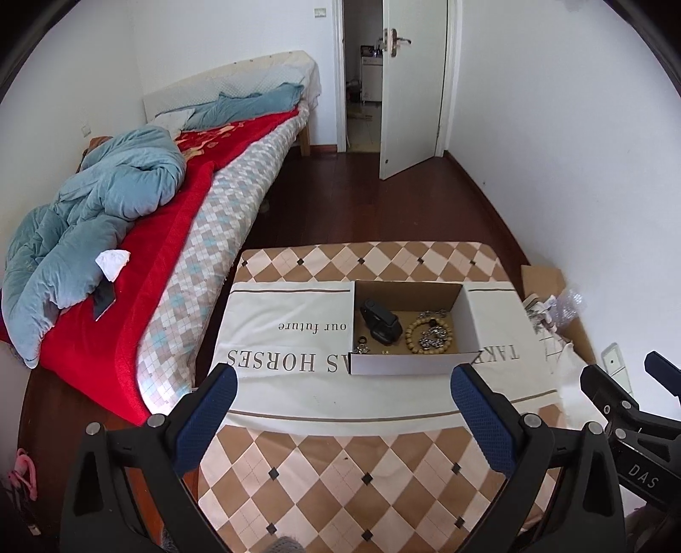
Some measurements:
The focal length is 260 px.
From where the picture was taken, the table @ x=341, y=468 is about 27.8 centimeters away.
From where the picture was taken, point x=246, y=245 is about 127.0 centimeters away.
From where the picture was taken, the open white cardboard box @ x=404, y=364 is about 33.1 centimeters away.
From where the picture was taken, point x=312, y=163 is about 191.7 centimeters away.
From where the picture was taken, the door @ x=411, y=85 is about 129.3 centimeters away.
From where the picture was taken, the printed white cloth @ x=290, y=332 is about 41.6 centimeters away.
